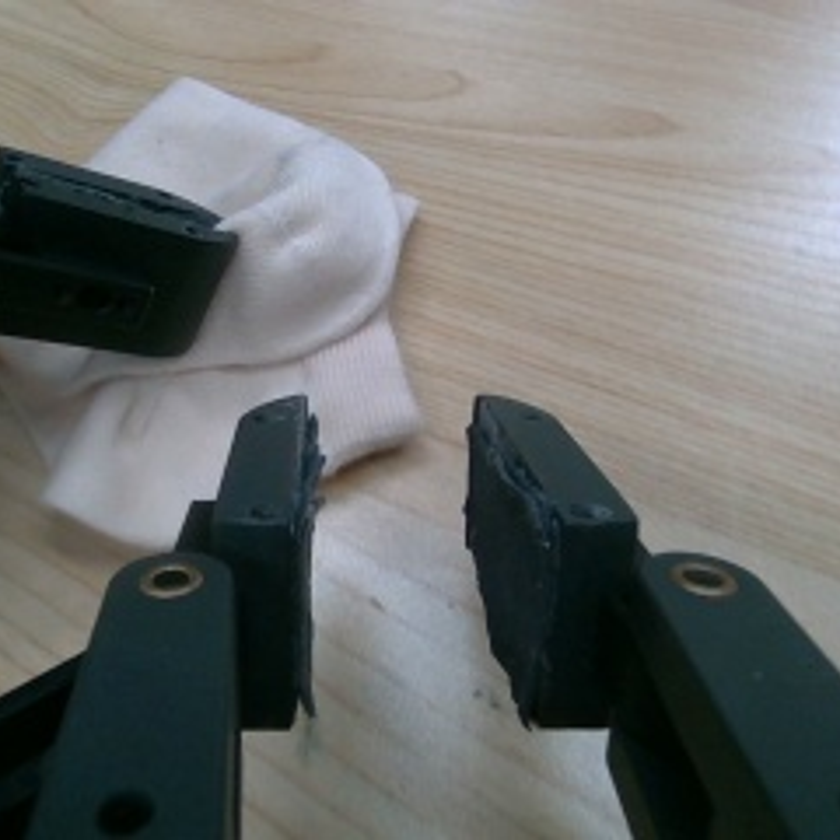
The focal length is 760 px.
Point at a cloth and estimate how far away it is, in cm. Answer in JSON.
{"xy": [127, 418], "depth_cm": 14.7}
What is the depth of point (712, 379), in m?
0.135
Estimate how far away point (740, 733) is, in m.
0.051
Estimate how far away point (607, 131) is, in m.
0.173
